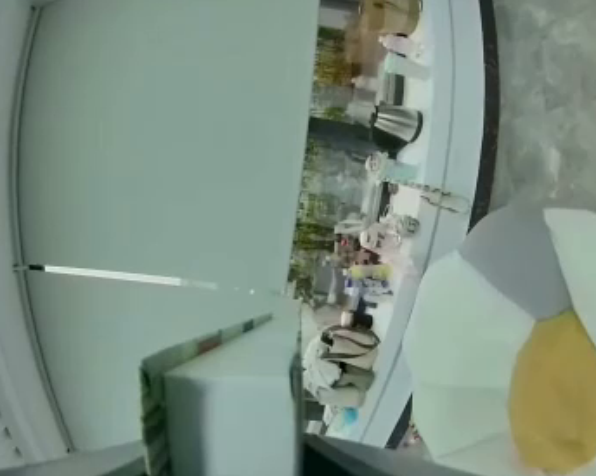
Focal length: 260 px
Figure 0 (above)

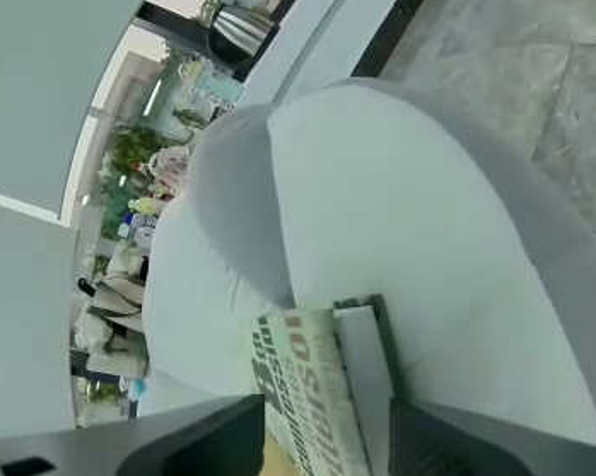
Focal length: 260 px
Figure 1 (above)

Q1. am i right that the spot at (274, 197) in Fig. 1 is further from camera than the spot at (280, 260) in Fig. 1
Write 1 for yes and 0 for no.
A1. 0

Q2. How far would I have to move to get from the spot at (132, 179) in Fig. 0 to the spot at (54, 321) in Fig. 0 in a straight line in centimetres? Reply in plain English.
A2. Looks like 101.8 cm.

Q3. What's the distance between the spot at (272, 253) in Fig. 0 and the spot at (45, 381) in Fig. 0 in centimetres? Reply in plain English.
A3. Looks like 183.4 cm.

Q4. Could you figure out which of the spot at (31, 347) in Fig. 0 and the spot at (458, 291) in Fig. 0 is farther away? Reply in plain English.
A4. The spot at (31, 347) in Fig. 0 is farther.

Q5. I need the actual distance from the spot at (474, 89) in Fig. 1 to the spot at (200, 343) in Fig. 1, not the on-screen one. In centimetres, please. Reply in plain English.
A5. Looks like 84.8 cm.

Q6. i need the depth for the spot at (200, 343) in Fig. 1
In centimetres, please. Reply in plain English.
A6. 51.3 cm or so.

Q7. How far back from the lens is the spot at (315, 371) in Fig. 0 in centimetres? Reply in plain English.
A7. 114.7 cm from the camera.

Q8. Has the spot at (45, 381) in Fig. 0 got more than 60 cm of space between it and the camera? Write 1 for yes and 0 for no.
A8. 1

